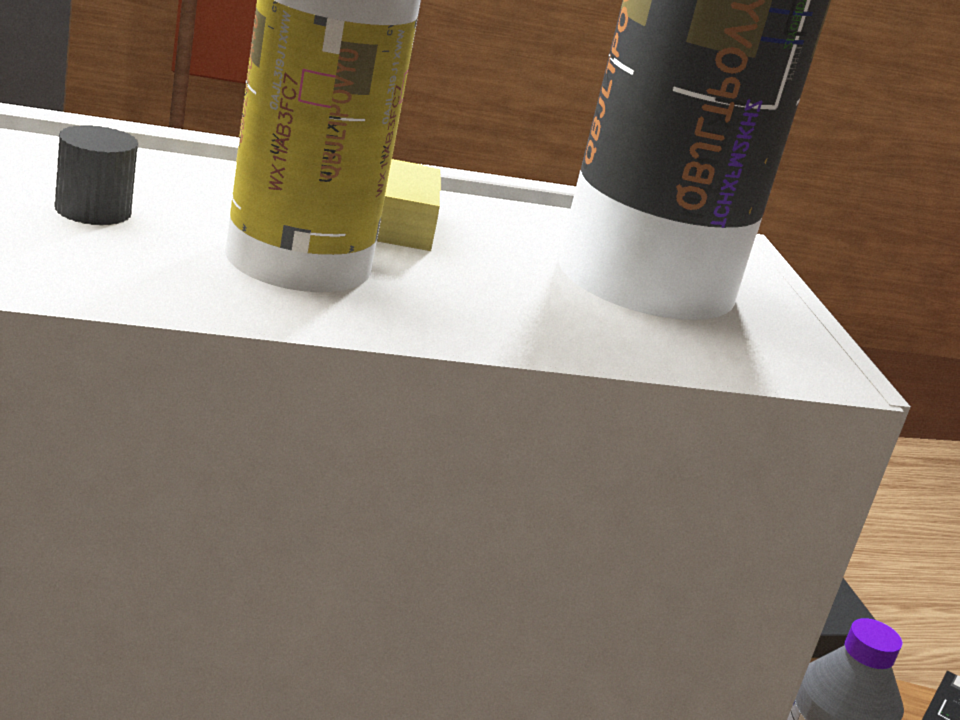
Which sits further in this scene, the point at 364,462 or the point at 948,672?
the point at 948,672

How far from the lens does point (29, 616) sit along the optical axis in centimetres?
48.7

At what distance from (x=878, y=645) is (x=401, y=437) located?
423 millimetres

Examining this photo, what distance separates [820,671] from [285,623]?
41.4 cm

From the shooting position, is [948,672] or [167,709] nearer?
[167,709]

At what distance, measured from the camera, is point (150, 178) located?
0.56m

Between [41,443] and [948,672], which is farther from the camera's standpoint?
[948,672]

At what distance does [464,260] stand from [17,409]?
18.6cm

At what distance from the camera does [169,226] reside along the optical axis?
516 millimetres

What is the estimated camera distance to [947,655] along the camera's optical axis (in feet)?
3.43

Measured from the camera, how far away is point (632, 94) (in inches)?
20.08

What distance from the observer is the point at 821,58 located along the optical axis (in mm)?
3369

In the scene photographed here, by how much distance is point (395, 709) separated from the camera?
21.01 inches

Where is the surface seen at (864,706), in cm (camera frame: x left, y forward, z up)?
(-22.2, 78.3, -20.1)

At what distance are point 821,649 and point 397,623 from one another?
22.74 inches

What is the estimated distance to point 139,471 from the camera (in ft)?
1.53

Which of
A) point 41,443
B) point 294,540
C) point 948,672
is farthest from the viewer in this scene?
point 948,672

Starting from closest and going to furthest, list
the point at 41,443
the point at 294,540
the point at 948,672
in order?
the point at 41,443
the point at 294,540
the point at 948,672

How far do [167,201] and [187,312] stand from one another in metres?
0.10

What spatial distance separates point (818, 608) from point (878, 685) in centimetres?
27.6

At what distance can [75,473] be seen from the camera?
46.2cm

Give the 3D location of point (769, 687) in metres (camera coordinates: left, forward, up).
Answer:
(-0.119, 0.558, -0.135)

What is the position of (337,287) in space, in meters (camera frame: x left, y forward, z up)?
(0.052, 0.494, 0.026)
